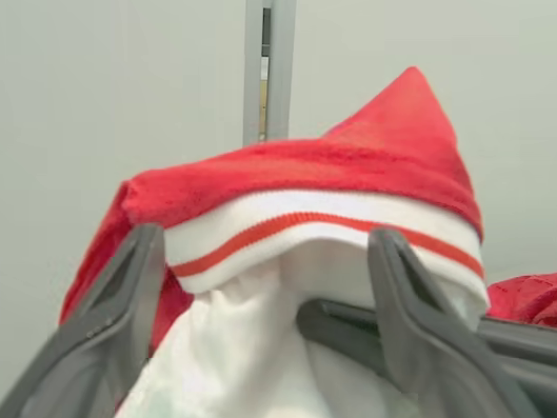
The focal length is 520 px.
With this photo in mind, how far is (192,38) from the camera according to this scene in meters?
0.75

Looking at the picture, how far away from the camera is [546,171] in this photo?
127.4 cm

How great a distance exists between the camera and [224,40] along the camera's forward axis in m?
0.78

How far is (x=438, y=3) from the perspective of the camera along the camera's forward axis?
97.5 cm

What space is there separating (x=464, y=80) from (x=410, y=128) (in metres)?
1.01

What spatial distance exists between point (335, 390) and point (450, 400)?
5.1cm

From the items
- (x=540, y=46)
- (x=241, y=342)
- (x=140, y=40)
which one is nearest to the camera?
(x=241, y=342)

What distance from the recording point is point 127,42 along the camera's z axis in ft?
2.32

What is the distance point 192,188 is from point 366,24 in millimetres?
862

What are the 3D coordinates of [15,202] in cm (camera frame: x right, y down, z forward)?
(-35.4, -0.9, 67.7)

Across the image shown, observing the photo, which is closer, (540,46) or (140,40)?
(140,40)

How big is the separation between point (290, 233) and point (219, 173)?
0.02m

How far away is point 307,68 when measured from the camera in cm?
86.6

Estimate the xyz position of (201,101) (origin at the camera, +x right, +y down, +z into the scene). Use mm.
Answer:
(-117, -164, 785)

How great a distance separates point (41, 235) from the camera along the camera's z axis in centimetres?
70.6

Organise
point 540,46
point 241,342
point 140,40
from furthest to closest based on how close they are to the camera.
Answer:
point 540,46 > point 140,40 > point 241,342

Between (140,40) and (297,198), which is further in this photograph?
(140,40)

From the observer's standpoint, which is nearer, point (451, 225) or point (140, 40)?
point (451, 225)

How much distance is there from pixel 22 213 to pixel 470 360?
71.6 cm

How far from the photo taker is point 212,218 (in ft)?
0.39

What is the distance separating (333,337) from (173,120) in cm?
69.1

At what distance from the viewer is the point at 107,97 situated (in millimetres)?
710

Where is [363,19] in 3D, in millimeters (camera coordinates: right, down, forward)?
(146, -325, 899)
